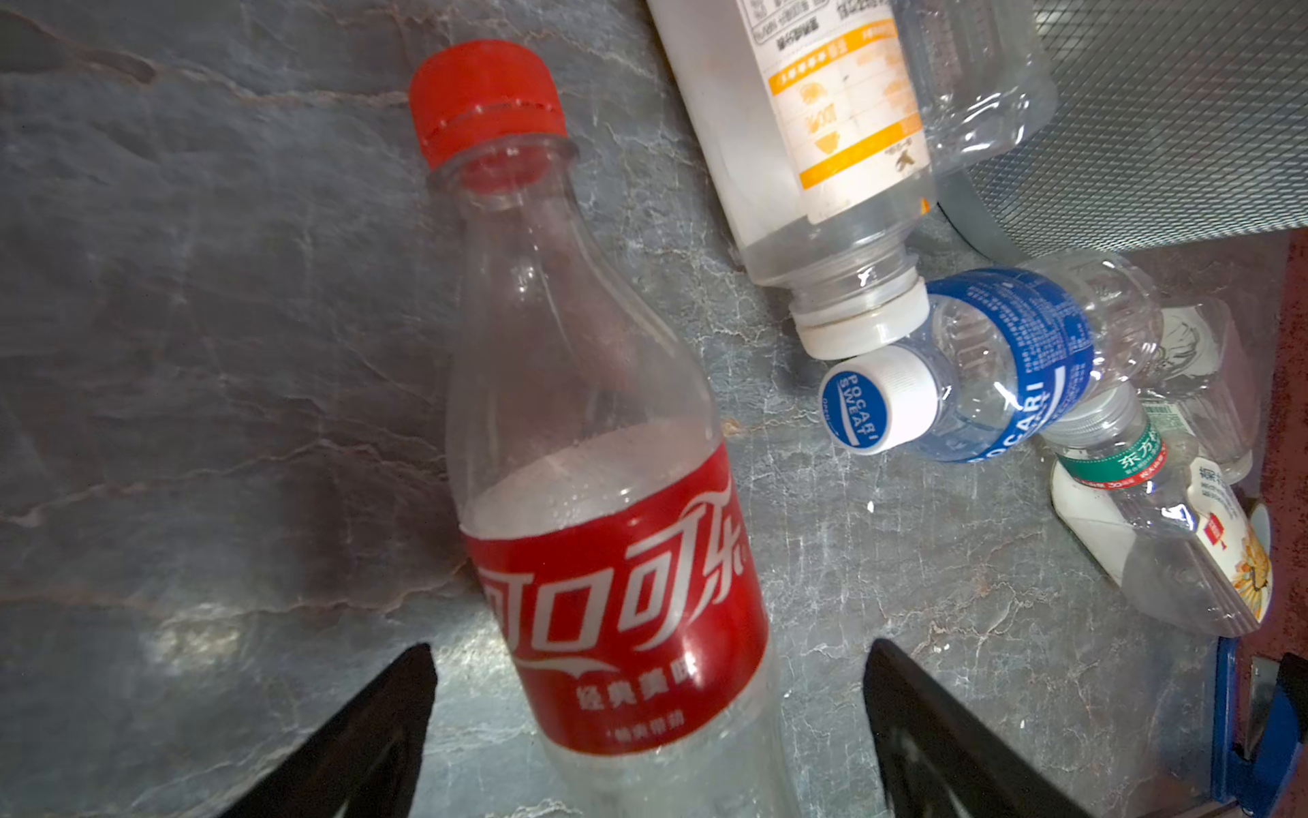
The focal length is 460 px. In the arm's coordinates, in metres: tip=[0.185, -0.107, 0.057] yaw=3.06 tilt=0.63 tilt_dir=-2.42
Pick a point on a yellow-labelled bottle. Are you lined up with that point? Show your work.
Yellow-labelled bottle: pixel (799, 141)
Where the gripper would land if it went straight down: (645, 672)
Gap right in the image ≈ 0.047 m
Gap up in the image ≈ 0.113 m
Image right, in the arm's axes = (cos(yaw), sin(yaw)) = (cos(3.06), sin(3.06)) = (-0.997, 0.082)
Image up, in the arm's axes = (-sin(yaw), cos(yaw)) = (-0.082, -0.997)
Move = gap right × image right + gap up × image up = 0.047 × (-0.997, 0.082) + 0.113 × (-0.082, -0.997) = (-0.056, -0.109) m
Goal = tip + move = (0.185, -0.107) + (-0.056, -0.109) = (0.129, -0.216) m
Distance to move = √((-0.056)² + (-0.109)²) = 0.123 m
Lined up (within 0.02 m)? 0.123 ≥ 0.02, so no
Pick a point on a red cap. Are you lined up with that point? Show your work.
Red cap: pixel (489, 91)
Where the gripper would land if it went straight down: (645, 672)
Gap right in the image ≈ -0.029 m
Gap up in the image ≈ 0.105 m
Image right, in the arm's axes = (cos(yaw), sin(yaw)) = (cos(3.06), sin(3.06)) = (-0.997, 0.082)
Image up, in the arm's axes = (-sin(yaw), cos(yaw)) = (-0.082, -0.997)
Move = gap right × image right + gap up × image up = -0.029 × (-0.997, 0.082) + 0.105 × (-0.082, -0.997) = (0.020, -0.107) m
Goal = tip + move = (0.185, -0.107) + (0.020, -0.107) = (0.205, -0.214) m
Distance to move = √(0.020² + (-0.107)²) = 0.109 m
Lined up (within 0.02 m)? 0.109 ≥ 0.02, so no
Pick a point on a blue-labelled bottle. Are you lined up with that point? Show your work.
Blue-labelled bottle: pixel (1011, 360)
Where the gripper would land if it went straight down: (645, 672)
Gap right in the image ≈ 0.124 m
Gap up in the image ≈ 0.062 m
Image right, in the arm's axes = (cos(yaw), sin(yaw)) = (cos(3.06), sin(3.06)) = (-0.997, 0.082)
Image up, in the arm's axes = (-sin(yaw), cos(yaw)) = (-0.082, -0.997)
Move = gap right × image right + gap up × image up = 0.124 × (-0.997, 0.082) + 0.062 × (-0.082, -0.997) = (-0.129, -0.052) m
Goal = tip + move = (0.185, -0.107) + (-0.129, -0.052) = (0.056, -0.159) m
Distance to move = √((-0.129)² + (-0.052)²) = 0.139 m
Lined up (within 0.02 m)? 0.139 ≥ 0.02, so no
